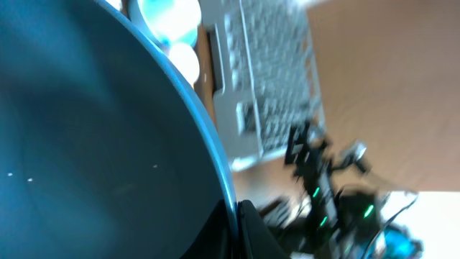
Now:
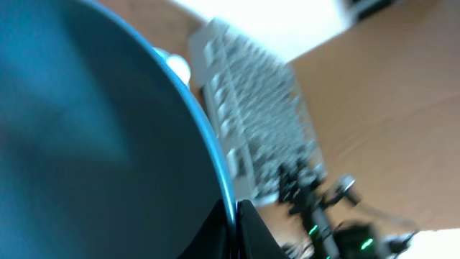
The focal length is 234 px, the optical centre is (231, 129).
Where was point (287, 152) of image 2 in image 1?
[292, 108]
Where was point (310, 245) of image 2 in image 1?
[309, 203]
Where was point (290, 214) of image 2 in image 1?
[294, 175]
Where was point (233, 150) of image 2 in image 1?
[240, 104]
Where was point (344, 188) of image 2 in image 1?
[357, 157]
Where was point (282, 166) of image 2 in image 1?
[292, 127]
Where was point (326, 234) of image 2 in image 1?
[328, 197]
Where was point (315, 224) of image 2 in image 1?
[318, 187]
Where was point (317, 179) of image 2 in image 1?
[324, 141]
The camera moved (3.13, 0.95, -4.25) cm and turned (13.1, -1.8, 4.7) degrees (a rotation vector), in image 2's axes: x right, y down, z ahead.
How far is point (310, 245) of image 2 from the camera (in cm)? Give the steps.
Match in image 1: (309, 203)
Lens distortion: small
Corrected for the turn = (309, 203) rotated by (-13.1, 1.8, -4.7) degrees = (335, 261)
Parallax in x = 335 − 310 = 25 px
Pixels from centre = 335 − 231 = 104 px
Depth = (focal length × move right − pixels from centre × move ahead) ÷ parallax = (234 × 3.13 − 104 × (-4.25)) ÷ 25 = (732.42 − (-442)) ÷ 25 = 1174.42 ÷ 25 = 47.0 cm
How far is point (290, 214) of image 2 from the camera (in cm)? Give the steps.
Match in image 1: (294, 175)
Lens distortion: small
Corrected for the turn = (294, 175) rotated by (-13.1, 1.8, -4.7) degrees = (313, 229)
Parallax in x = 313 − 290 = 23 px
Pixels from centre = 313 − 231 = 82 px
Depth = (focal length × move right − pixels from centre × move ahead) ÷ parallax = (234 × 3.13 − 82 × (-4.25)) ÷ 23 = (732.42 − (-348.5)) ÷ 23 = 1080.92 ÷ 23 = 47.0 cm
